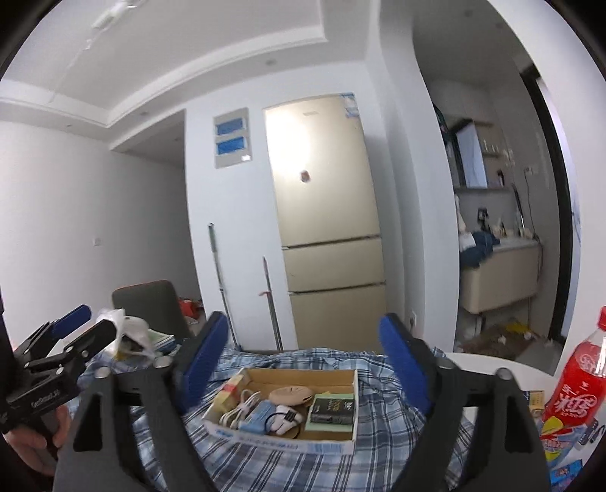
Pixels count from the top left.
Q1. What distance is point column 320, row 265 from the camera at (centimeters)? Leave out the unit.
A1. 120.4

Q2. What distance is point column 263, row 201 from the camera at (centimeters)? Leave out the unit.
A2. 173.3

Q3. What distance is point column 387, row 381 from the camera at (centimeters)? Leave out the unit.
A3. 37.2

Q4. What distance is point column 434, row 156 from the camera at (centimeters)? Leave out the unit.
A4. 109.9

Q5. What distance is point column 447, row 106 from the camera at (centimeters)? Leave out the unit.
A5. 137.0

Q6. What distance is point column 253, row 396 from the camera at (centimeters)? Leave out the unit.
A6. 35.5

